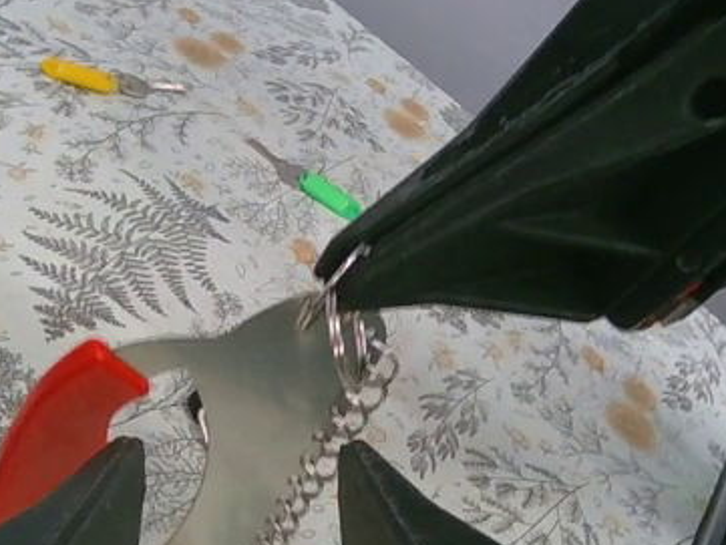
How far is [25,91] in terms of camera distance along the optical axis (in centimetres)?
45.8

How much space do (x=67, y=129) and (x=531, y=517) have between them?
340 mm

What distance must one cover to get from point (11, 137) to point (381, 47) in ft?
1.420

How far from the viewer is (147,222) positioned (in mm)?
427

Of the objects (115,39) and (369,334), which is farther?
(115,39)

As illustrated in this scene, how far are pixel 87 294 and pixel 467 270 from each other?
24.5cm

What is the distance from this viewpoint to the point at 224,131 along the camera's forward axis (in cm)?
53.4

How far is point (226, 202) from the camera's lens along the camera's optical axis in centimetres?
47.8

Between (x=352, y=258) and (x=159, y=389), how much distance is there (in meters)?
0.212

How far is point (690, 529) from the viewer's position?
1.562 feet

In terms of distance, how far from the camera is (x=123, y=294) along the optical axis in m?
0.380

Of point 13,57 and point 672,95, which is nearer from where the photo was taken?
point 672,95

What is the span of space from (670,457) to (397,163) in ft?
0.930

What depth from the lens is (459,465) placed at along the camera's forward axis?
16.33 inches

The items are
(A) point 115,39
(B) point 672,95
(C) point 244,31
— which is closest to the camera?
(B) point 672,95

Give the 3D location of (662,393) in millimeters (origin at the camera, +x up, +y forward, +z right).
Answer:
(-86, 573, 208)

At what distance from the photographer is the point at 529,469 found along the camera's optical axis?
1.447 feet

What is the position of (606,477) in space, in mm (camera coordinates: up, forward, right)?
(-121, 472, 142)

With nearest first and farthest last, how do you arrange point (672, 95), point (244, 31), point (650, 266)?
point (672, 95) → point (650, 266) → point (244, 31)

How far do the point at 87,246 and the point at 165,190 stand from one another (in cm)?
7.8

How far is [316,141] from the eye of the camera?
0.586 meters

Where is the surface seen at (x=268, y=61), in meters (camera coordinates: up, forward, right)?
(0.168, 0.641, -0.077)

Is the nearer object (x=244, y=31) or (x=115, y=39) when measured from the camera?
(x=115, y=39)
